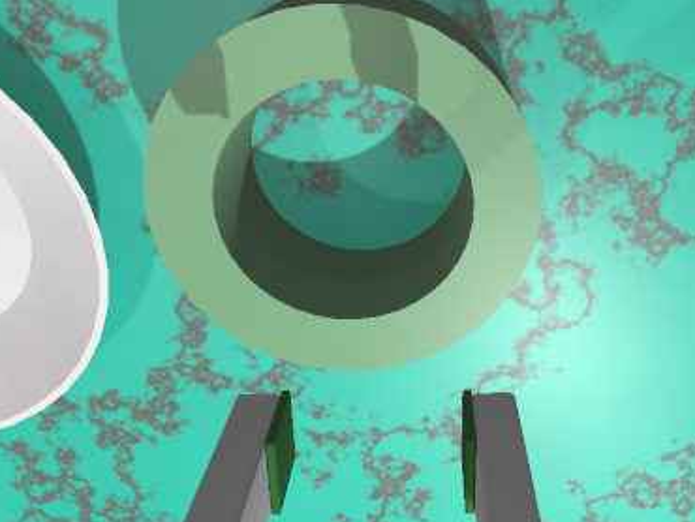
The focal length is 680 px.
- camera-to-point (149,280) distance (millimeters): 275
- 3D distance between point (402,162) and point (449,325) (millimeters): 63
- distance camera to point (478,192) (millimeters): 193
